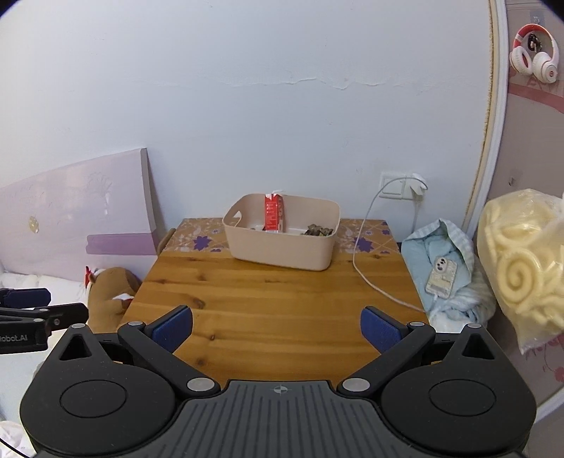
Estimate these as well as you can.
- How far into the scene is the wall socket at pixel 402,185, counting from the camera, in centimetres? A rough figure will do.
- 80 cm
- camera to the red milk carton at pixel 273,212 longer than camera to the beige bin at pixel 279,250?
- yes
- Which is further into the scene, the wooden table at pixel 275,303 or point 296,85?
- point 296,85
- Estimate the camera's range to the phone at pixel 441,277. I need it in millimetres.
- 665 mm
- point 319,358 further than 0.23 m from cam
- yes
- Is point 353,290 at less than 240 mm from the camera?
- no
